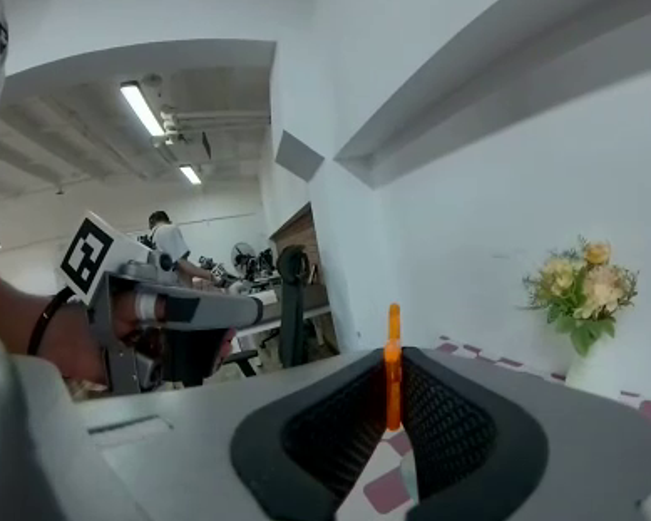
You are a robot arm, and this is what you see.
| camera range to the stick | 8.8 centimetres |
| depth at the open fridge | Not visible |
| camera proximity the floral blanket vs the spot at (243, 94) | Can't see any floral blanket |
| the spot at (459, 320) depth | 69.6 centimetres |
